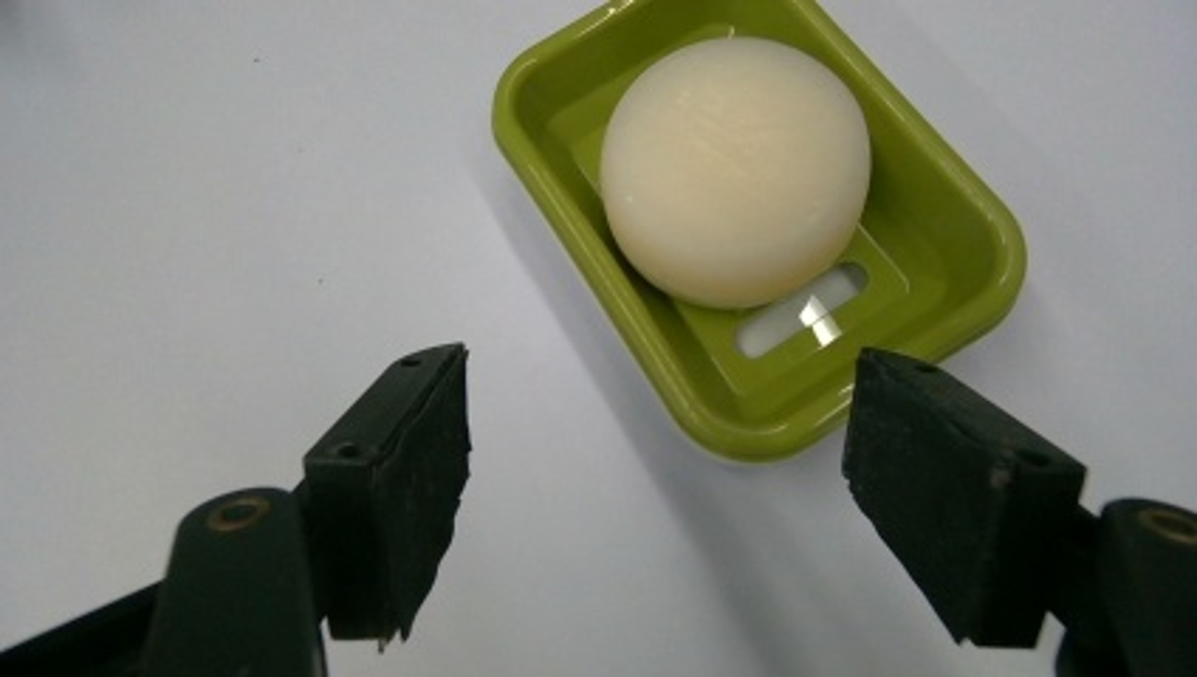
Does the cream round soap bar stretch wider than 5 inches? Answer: no
